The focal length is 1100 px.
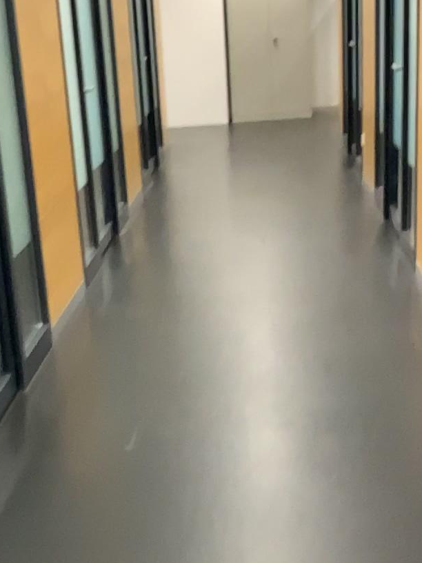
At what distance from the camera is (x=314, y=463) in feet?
11.7

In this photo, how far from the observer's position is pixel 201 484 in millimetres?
3474

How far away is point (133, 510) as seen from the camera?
131 inches

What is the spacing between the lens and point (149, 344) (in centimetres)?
493

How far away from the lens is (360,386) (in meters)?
4.26
